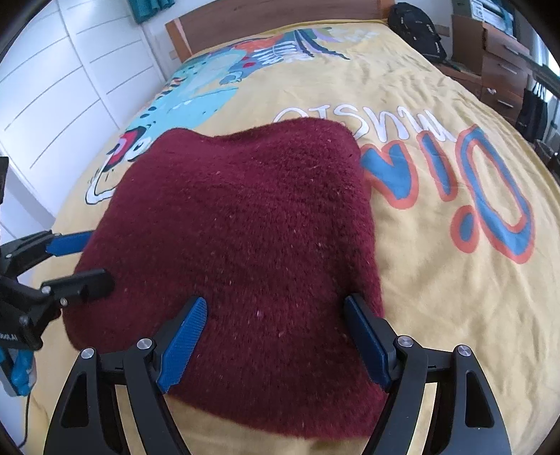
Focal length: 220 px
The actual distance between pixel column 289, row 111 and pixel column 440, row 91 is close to 37.6 cm.
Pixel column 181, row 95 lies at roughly 66.2 cm from the camera.
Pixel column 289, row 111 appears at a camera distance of 32.6 cm.
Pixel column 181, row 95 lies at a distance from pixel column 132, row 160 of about 44.1 cm.
